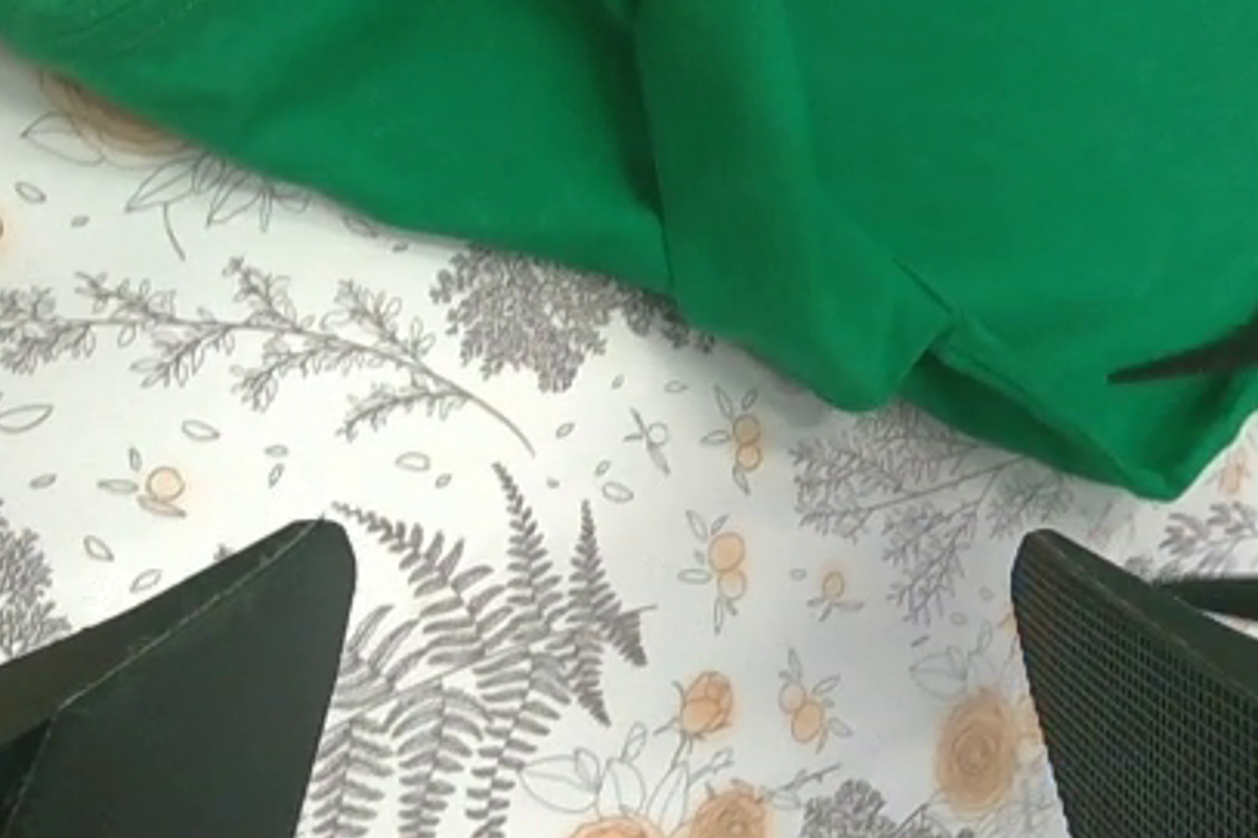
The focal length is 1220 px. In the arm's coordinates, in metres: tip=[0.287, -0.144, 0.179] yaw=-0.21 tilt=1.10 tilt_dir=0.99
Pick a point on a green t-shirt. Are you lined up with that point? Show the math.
Green t-shirt: at (925, 13)
Spot straight below the gripper: (270, 540)
Offset right in the picture ≈ 0.207 m
Offset up in the picture ≈ 0.176 m
Picture right, in the arm's axes = (cos(yaw), sin(yaw)) = (cos(-0.21), sin(-0.21)) = (0.978, -0.208)
Picture up, in the arm's axes = (-sin(yaw), cos(yaw)) = (0.208, 0.978)
Move = offset right × picture right + offset up × picture up = 0.207 × (0.978, -0.208) + 0.176 × (0.208, 0.978) = (0.239, 0.129) m
Goal = tip + move = (0.287, -0.144) + (0.239, 0.129) = (0.526, -0.015) m
Distance to move = √(0.239² + 0.129²) = 0.272 m
Lined up (within 0.02 m)? 0.272 ≥ 0.02, so no
